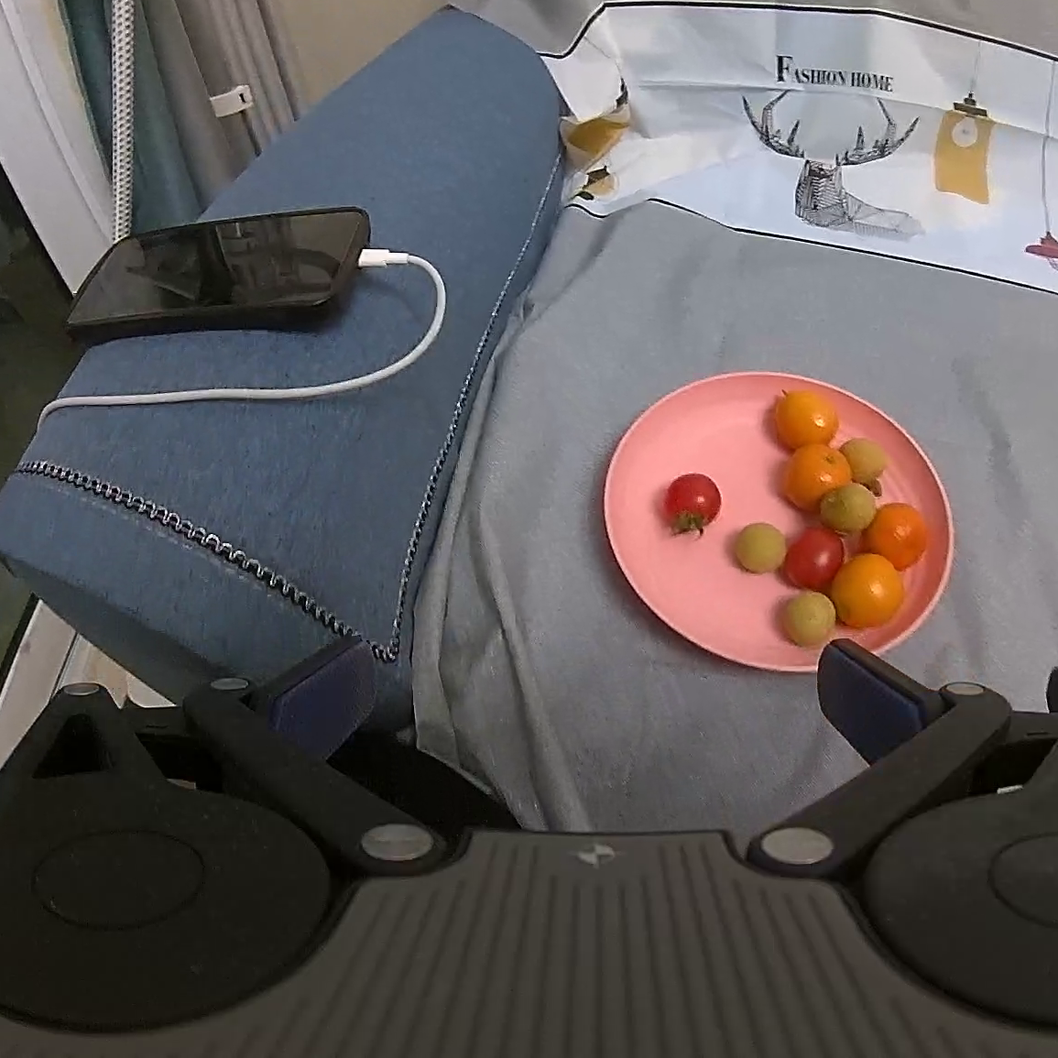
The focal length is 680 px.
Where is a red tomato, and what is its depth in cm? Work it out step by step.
Position in the image: (810, 563)
Opposite edges: (795, 586), (832, 532)
Size in pixels = √((832 − 795)² + (586 − 532)²) = 65 px
Actual size ≈ 3.4 cm
Distance = focal length × actual size / size in pixels = 680 × 3.4 / 65 = 35.6 cm
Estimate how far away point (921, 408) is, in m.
0.431
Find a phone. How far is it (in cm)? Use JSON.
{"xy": [260, 270], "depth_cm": 27.3}
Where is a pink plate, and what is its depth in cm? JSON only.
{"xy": [713, 427], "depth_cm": 41.2}
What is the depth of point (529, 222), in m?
0.505
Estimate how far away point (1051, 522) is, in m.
0.366
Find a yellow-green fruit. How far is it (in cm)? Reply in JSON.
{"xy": [845, 509], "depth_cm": 33.9}
